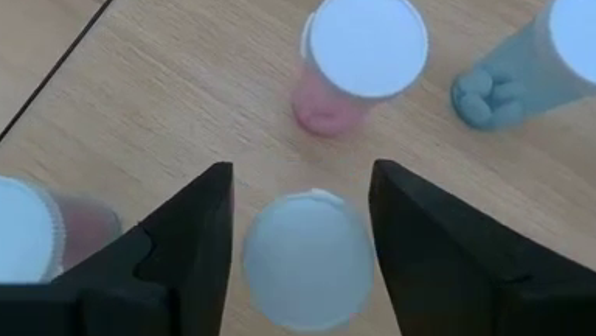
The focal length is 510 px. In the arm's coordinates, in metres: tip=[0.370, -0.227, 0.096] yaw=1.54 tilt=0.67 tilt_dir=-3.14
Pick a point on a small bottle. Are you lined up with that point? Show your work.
Small bottle: at (365, 39)
Going straight down, the gripper lands at: (306, 184)
Offset right in the image ~ 0.013 m
Offset up in the image ~ 0.030 m
Image right, in the arm's axes = (cos(yaw), sin(yaw)) = (cos(1.54), sin(1.54)) = (0.031, 1.000)
Image up, in the arm's axes = (-sin(yaw), cos(yaw)) = (-1.000, 0.031)
Move = offset right * image right + offset up * image up = 0.013 * (0.031, 1.000) + 0.030 * (-1.000, 0.031) = (-0.030, 0.014) m
New position = tip + move = (0.370, -0.227) + (-0.030, 0.014) = (0.340, -0.213) m
Length of the move = sqrt((-0.030)**2 + 0.014**2) = 0.033 m
Lined up (within 0.02 m)? 0.033 >= 0.02, so no
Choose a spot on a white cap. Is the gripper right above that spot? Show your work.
White cap: at (306, 243)
Going straight down, the gripper lands at: (306, 184)
Offset right in the image ~ -0.001 m
Offset up in the image ~ -0.012 m
Image right, in the arm's axes = (cos(yaw), sin(yaw)) = (cos(1.54), sin(1.54)) = (0.031, 1.000)
Image up, in the arm's axes = (-sin(yaw), cos(yaw)) = (-1.000, 0.031)
Move = offset right * image right + offset up * image up = -0.001 * (0.031, 1.000) + (-0.012) * (-1.000, 0.031) = (0.012, -0.001) m
New position = tip + move = (0.370, -0.227) + (0.012, -0.001) = (0.382, -0.228) m
Length of the move = sqrt(0.012**2 + (-0.001)**2) = 0.012 m
Lined up (within 0.02 m)? 0.012 < 0.02, so yes
